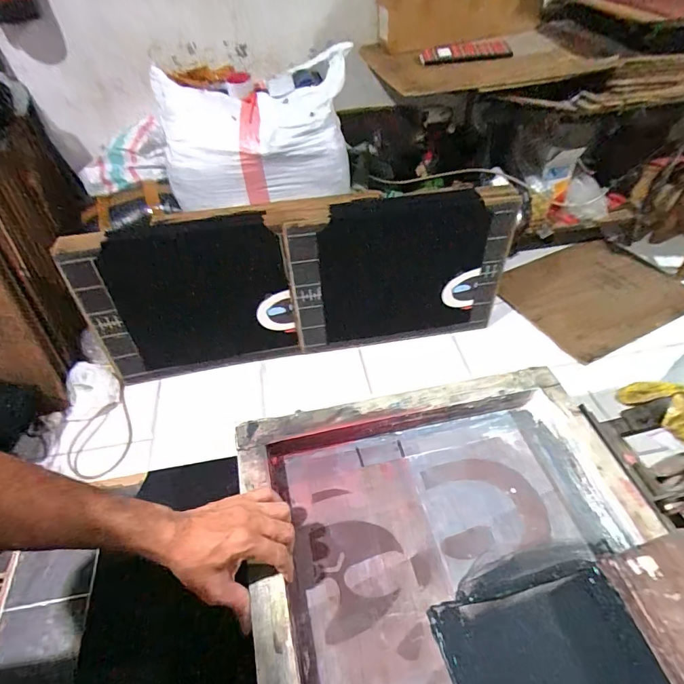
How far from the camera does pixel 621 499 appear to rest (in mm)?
522

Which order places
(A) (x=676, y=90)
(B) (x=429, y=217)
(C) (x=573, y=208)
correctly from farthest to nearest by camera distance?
(C) (x=573, y=208), (A) (x=676, y=90), (B) (x=429, y=217)

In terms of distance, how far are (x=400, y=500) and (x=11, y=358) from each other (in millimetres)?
1532

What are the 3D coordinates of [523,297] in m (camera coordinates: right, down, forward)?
(0.852, -0.209, 1.998)

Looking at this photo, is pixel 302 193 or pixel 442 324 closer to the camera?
pixel 302 193

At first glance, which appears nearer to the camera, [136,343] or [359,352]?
[136,343]

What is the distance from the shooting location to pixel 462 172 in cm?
185.8

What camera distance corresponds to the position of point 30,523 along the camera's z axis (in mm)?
370

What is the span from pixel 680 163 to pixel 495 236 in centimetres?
120.9

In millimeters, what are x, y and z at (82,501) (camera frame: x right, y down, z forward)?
(-238, 146, 391)

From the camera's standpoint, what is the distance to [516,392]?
0.626 meters

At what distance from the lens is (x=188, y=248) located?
4.617 ft

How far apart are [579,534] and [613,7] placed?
184.9cm

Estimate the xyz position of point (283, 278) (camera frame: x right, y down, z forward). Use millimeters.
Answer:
(-210, -229, 1539)

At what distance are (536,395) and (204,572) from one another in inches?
19.78

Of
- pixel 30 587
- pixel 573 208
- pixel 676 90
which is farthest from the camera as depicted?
pixel 573 208

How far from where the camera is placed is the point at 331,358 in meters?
1.810

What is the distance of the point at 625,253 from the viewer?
219.7 cm

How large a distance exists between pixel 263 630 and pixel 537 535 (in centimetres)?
33.9

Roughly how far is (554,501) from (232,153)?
124.5 cm

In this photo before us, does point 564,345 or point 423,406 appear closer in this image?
point 423,406

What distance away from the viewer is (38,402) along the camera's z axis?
1.540 m

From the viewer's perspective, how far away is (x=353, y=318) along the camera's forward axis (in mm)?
1705
